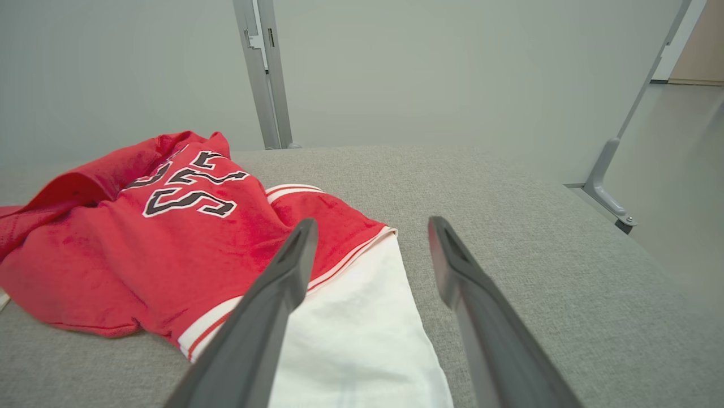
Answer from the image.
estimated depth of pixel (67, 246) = 19.1 cm.
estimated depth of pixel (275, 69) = 63.2 cm.
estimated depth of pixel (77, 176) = 21.4 cm.
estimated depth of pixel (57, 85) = 58.3 cm.
